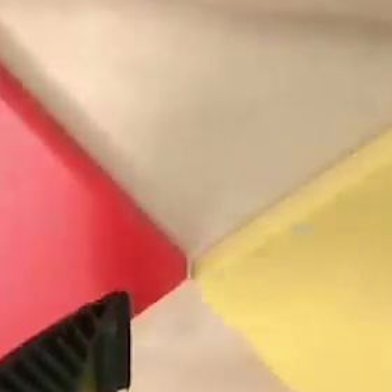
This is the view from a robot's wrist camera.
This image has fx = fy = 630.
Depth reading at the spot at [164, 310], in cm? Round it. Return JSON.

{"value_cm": 15}

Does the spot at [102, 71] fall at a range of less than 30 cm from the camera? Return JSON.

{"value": true}

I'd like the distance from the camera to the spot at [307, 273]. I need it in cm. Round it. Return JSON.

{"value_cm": 14}

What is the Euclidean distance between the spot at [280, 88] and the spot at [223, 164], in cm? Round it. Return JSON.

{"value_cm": 2}

